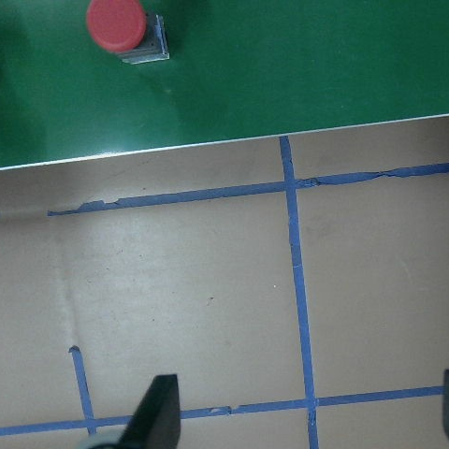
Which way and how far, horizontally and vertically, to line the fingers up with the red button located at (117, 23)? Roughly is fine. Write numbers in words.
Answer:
twelve centimetres left; eighteen centimetres up
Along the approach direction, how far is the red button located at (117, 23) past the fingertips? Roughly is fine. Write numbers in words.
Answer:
fifteen centimetres
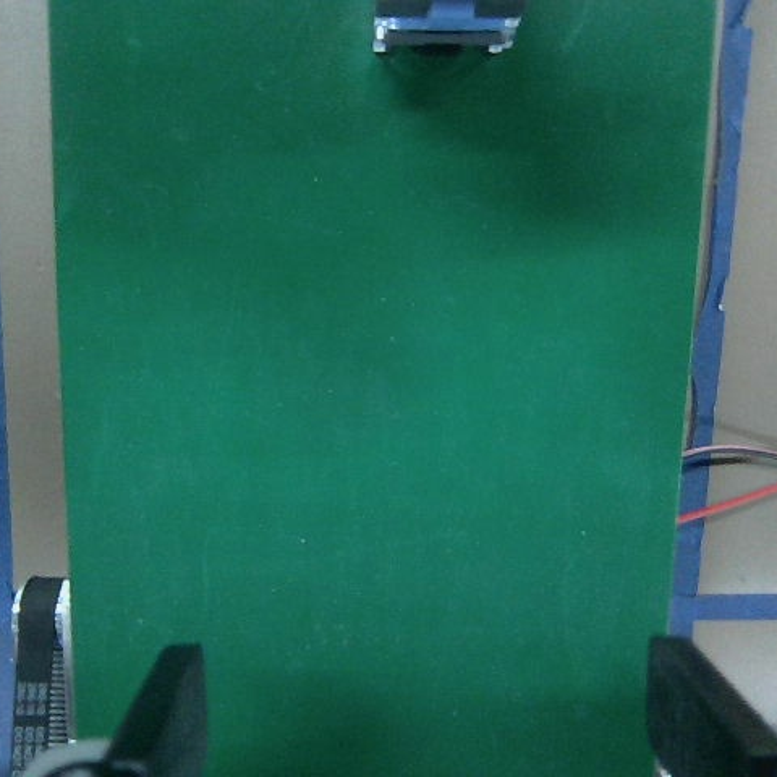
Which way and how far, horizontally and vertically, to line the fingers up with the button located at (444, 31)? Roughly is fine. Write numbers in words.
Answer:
zero centimetres right; thirteen centimetres up
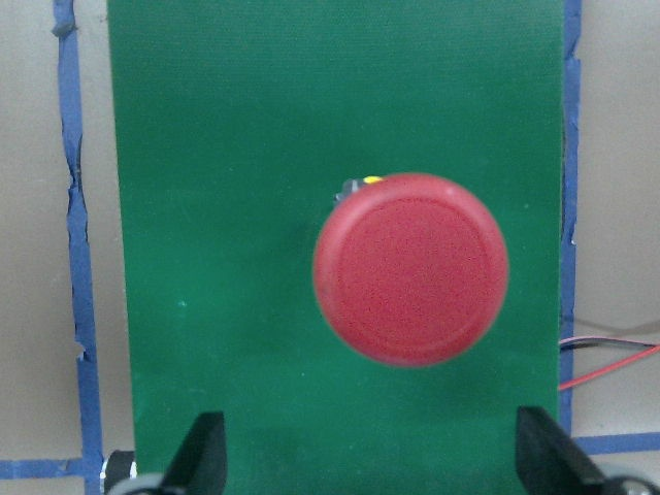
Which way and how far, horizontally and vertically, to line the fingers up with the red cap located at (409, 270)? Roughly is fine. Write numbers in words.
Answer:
one centimetre right; five centimetres up
